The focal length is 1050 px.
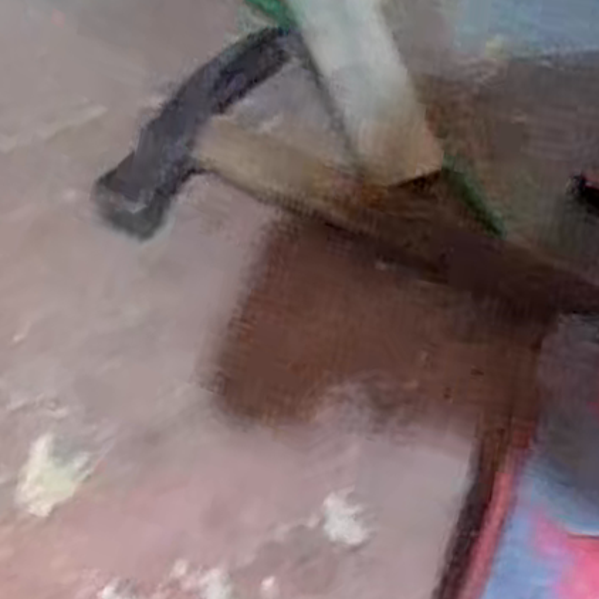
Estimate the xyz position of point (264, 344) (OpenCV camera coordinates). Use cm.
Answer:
(-1.7, 2.2, 52.3)

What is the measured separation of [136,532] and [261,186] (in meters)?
0.19

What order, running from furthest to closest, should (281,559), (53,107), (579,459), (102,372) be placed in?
(53,107), (102,372), (281,559), (579,459)

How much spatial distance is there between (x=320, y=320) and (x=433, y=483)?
100mm

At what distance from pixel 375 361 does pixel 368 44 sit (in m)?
0.17

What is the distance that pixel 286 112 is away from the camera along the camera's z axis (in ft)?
1.95

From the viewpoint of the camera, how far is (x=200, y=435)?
1.658 ft

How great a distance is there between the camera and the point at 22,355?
21.17 inches

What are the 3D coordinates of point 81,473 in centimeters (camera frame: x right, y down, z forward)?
(-10.1, 8.1, 49.8)

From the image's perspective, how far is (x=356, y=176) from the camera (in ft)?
1.79

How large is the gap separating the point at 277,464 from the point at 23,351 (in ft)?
0.48

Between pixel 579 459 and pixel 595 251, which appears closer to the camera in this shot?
pixel 579 459

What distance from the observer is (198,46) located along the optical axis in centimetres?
62.4

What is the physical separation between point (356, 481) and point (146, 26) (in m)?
0.32

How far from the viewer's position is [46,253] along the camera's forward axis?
568 mm

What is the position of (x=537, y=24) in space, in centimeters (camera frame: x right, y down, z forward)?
(14.3, -16.5, 62.2)

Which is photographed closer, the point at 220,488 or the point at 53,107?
the point at 220,488

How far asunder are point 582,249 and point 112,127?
269mm

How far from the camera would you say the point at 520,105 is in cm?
59.0

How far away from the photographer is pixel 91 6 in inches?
26.10

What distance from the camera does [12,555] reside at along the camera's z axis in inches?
18.95

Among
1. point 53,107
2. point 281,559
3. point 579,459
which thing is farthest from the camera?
point 53,107

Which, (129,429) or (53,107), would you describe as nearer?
(129,429)
